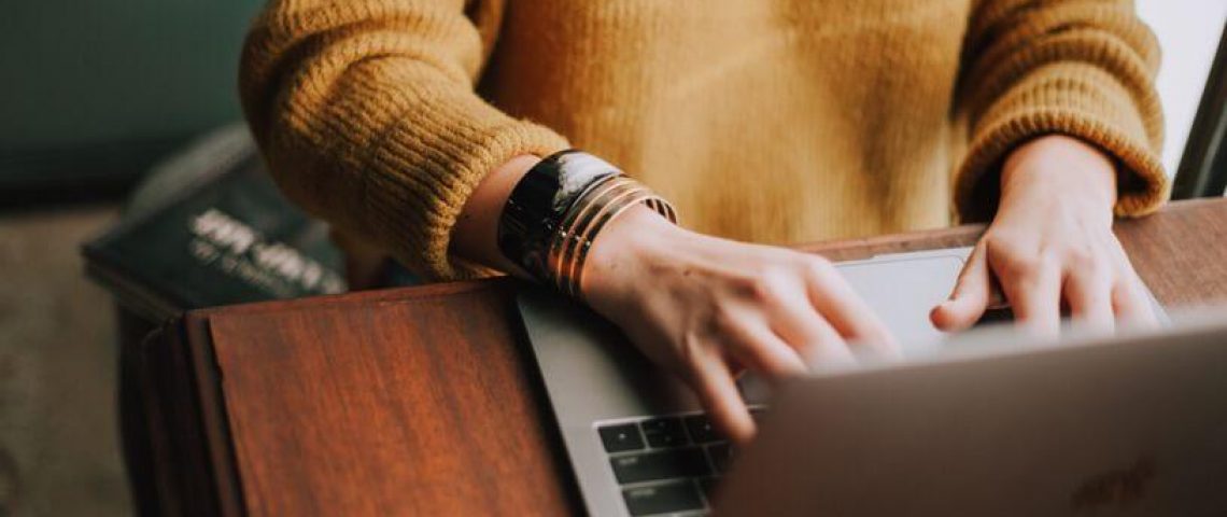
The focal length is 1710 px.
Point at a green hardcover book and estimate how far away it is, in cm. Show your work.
Position in the image: (212, 236)
Edge pixels: (85, 246), (325, 228)
Size in the image = √((325 − 85)² + (246 − 228)²) = 241 px
Actual size ≈ 18.5 cm
Depth = focal length × actual size ÷ size in the image = 1710 × 18.5 ÷ 241 = 131.3 cm
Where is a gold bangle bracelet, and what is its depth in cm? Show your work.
Position in the image: (580, 224)
Edge pixels: (549, 269), (615, 177)
Size in the image = √((615 − 549)² + (269 − 177)²) = 113 px
Actual size ≈ 4.9 cm
Depth = focal length × actual size ÷ size in the image = 1710 × 4.9 ÷ 113 = 74.2 cm
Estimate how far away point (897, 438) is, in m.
0.588
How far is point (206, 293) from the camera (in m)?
1.236
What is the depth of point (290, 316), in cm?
71.8
